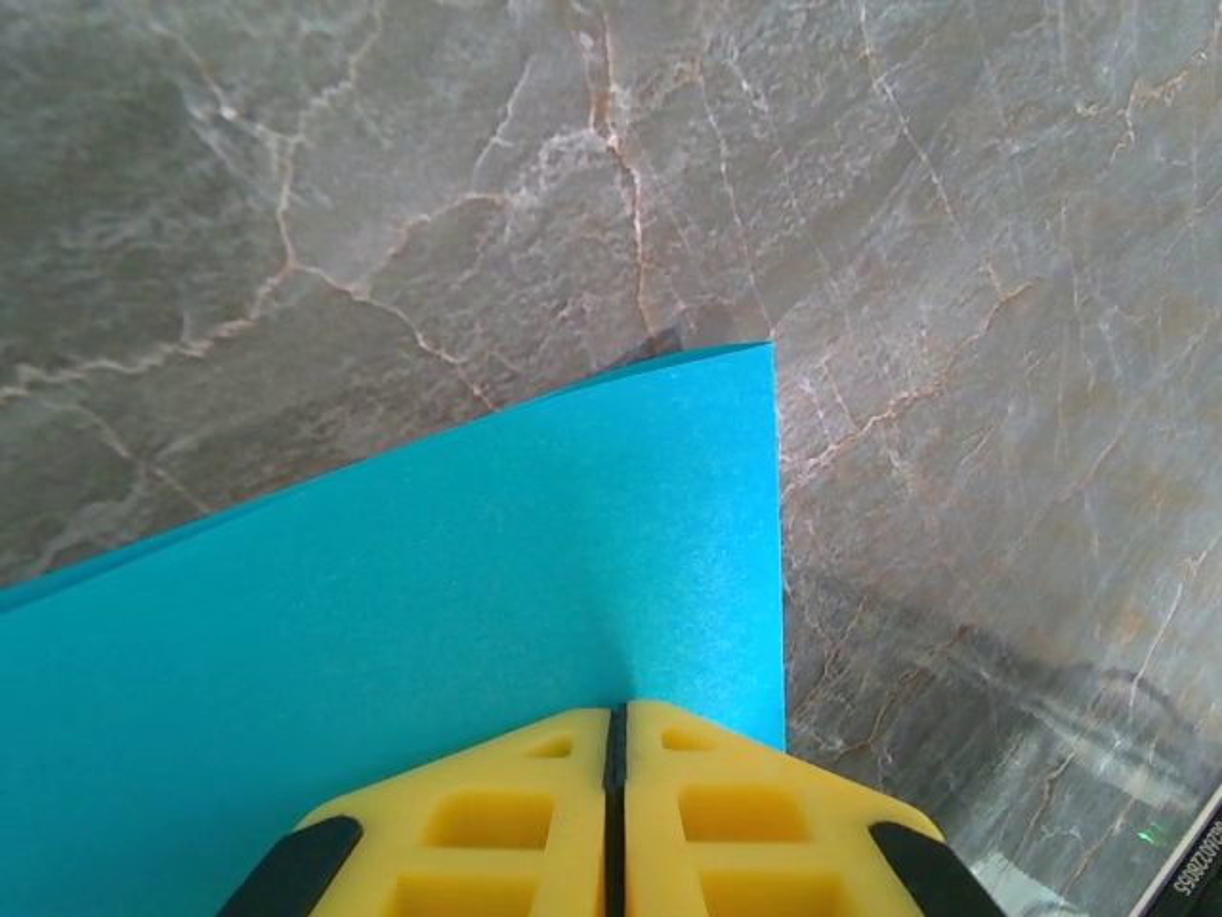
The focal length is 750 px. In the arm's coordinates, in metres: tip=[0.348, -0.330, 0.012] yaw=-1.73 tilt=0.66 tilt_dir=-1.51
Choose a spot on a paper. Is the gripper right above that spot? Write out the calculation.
Paper: pixel (537, 562)
Where the gripper would land: (610, 737)
Offset right in the picture: about -0.011 m
Offset up in the picture: about 0.029 m
Picture right, in the arm's axes = (cos(yaw), sin(yaw)) = (cos(-1.73), sin(-1.73)) = (-0.159, -0.987)
Picture up, in the arm's axes = (-sin(yaw), cos(yaw)) = (0.987, -0.159)
Move = offset right * picture right + offset up * picture up = -0.011 * (-0.159, -0.987) + 0.029 * (0.987, -0.159) = (0.030, 0.006) m
New position = tip + move = (0.348, -0.330) + (0.030, 0.006) = (0.378, -0.324) m
Distance to move = sqrt(0.030^2 + 0.006^2) = 0.031 m
Lined up (within 0.02 m)? 0.031 >= 0.02, so no
